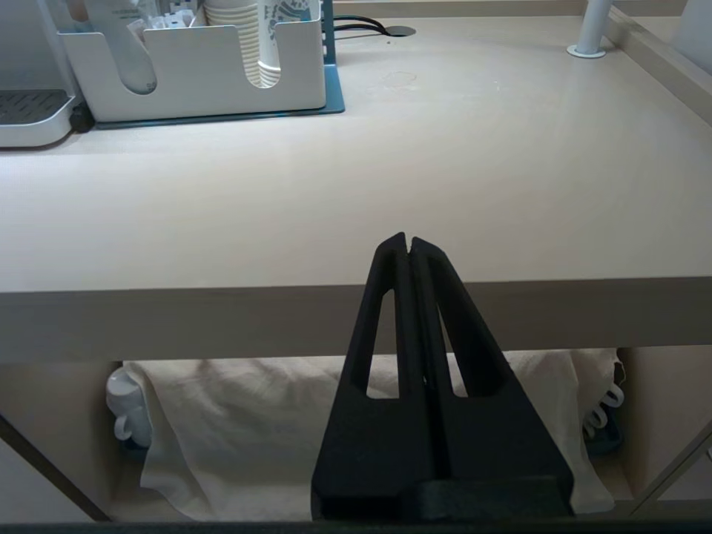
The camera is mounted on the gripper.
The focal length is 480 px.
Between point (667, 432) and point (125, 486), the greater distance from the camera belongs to point (125, 486).
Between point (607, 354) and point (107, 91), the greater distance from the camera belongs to point (607, 354).
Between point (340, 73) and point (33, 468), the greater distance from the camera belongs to point (340, 73).
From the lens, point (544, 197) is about 45.6 cm away.
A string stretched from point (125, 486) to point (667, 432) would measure 79.2 cm.
